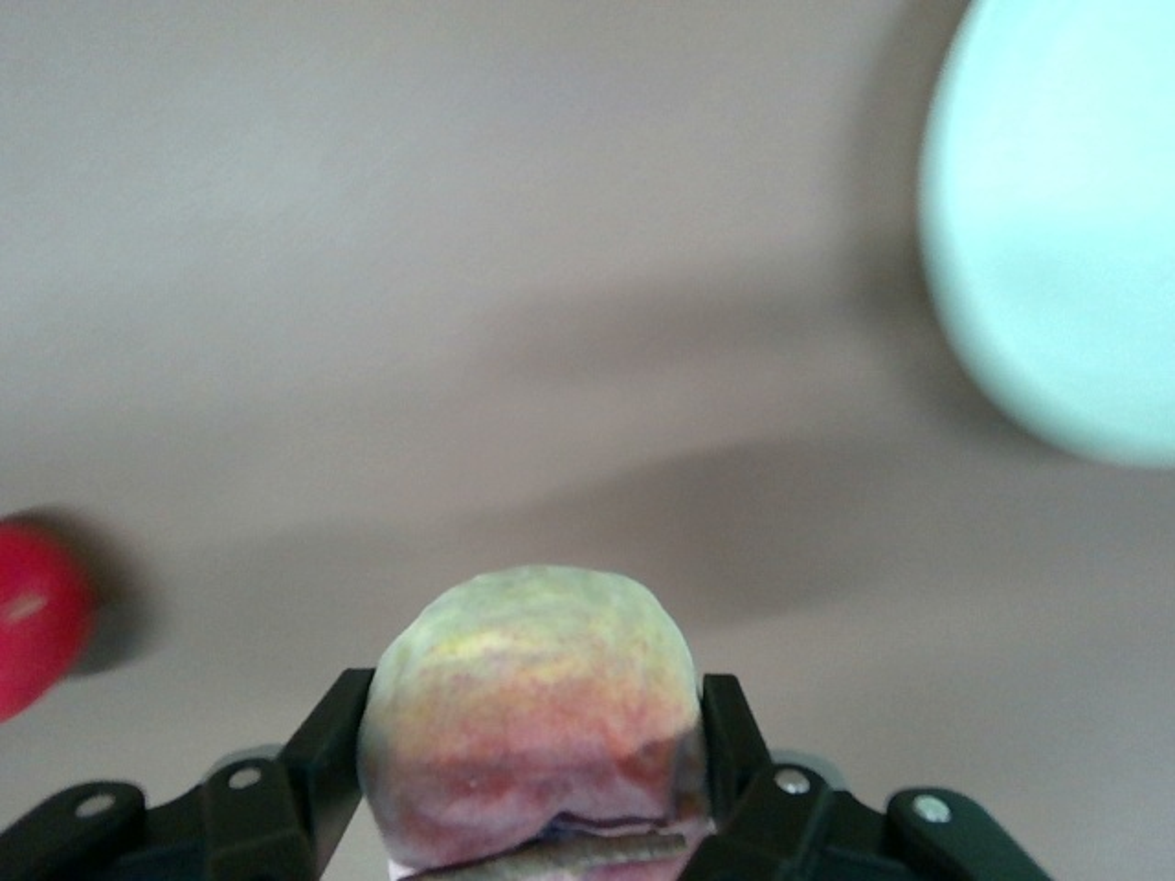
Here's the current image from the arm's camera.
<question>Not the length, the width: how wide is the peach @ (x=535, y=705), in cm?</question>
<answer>4.5</answer>
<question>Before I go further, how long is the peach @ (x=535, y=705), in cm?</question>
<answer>6.3</answer>
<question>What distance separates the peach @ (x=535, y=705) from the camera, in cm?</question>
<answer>11.8</answer>
